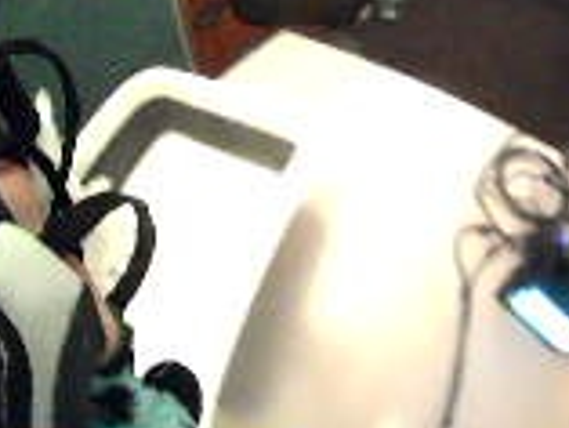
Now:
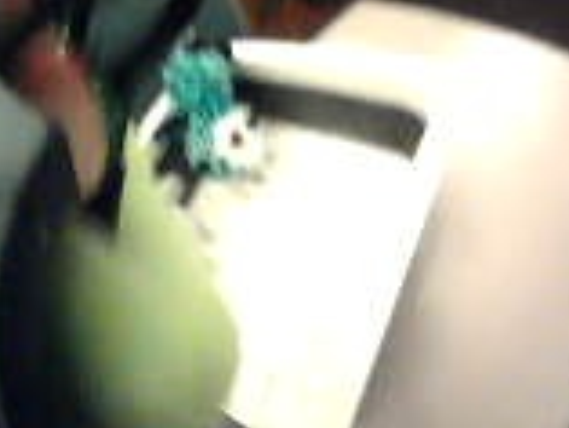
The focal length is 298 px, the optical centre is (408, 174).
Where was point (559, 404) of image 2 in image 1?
[416, 388]
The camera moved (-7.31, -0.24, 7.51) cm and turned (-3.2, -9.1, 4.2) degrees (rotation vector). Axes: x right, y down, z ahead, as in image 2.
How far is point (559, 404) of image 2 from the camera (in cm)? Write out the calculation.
Same point in image 1: (416, 388)
Lens distortion: too large to triangulate
Depth: about 19.5 cm
